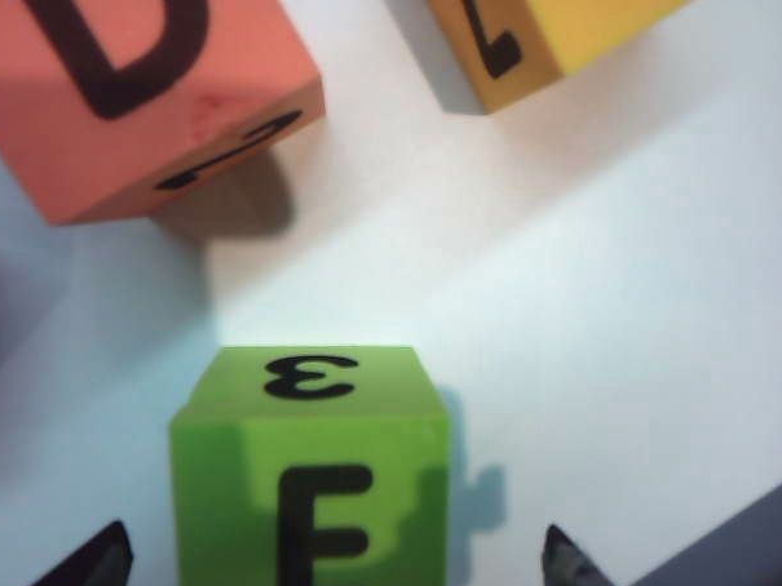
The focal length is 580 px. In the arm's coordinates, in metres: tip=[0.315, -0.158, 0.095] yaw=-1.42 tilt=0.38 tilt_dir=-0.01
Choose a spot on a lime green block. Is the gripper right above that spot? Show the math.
Lime green block: at (309, 451)
Where the gripper would land: (335, 511)
Gap right in the picture ≈ -0.005 m
Gap up in the picture ≈ 0.012 m
Picture right, in the arm's axes = (cos(yaw), sin(yaw)) = (cos(-1.42), sin(-1.42)) = (0.150, -0.989)
Picture up, in the arm's axes = (-sin(yaw), cos(yaw)) = (0.989, 0.150)
Move = gap right · picture right + gap up · picture up = -0.005 · (0.150, -0.989) + 0.012 · (0.989, 0.150) = (0.011, 0.007) m
Goal = tip + move = (0.315, -0.158) + (0.011, 0.007) = (0.326, -0.151) m
Distance to move = √(0.011² + 0.007²) = 0.013 m
Lined up (within 0.02 m)? 0.013 < 0.02, so yes
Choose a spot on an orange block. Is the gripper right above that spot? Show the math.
Orange block: at (114, 103)
Where the gripper would land: (335, 511)
Gap right in the picture ≈ -0.034 m
Gap up in the picture ≈ 0.069 m
Picture right, in the arm's axes = (cos(yaw), sin(yaw)) = (cos(-1.42), sin(-1.42)) = (0.150, -0.989)
Picture up, in the arm's axes = (-sin(yaw), cos(yaw)) = (0.989, 0.150)
Move = gap right · picture right + gap up · picture up = -0.034 · (0.150, -0.989) + 0.069 · (0.989, 0.150) = (0.063, 0.044) m
Goal = tip + move = (0.315, -0.158) + (0.063, 0.044) = (0.378, -0.114) m
Distance to move = √(0.063² + 0.044²) = 0.077 m
Lined up (within 0.02 m)? 0.077 ≥ 0.02, so no
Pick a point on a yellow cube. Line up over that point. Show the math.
Yellow cube: at (516, 45)
Where the gripper would land: (335, 511)
Gap right in the picture ≈ 0.031 m
Gap up in the picture ≈ 0.085 m
Picture right, in the arm's axes = (cos(yaw), sin(yaw)) = (cos(-1.42), sin(-1.42)) = (0.150, -0.989)
Picture up, in the arm's axes = (-sin(yaw), cos(yaw)) = (0.989, 0.150)
Move = gap right · picture right + gap up · picture up = 0.031 · (0.150, -0.989) + 0.085 · (0.989, 0.150) = (0.089, -0.018) m
Goal = tip + move = (0.315, -0.158) + (0.089, -0.018) = (0.404, -0.176) m
Distance to move = √(0.089² + (-0.018)²) = 0.091 m
Already lined up (within 0.02 m)? 0.091 ≥ 0.02, so no
